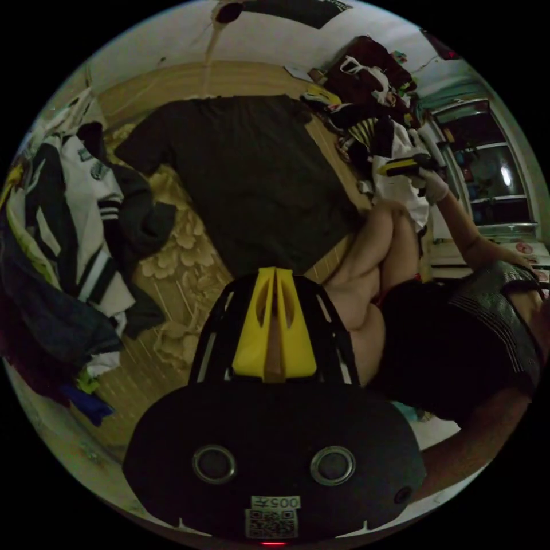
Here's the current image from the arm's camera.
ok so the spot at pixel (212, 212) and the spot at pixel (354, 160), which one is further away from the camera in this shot The spot at pixel (354, 160) is the farther one.
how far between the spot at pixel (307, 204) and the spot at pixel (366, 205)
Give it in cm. Estimated: 48.0 cm.
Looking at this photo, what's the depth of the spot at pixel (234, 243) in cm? That's 53.1 cm.
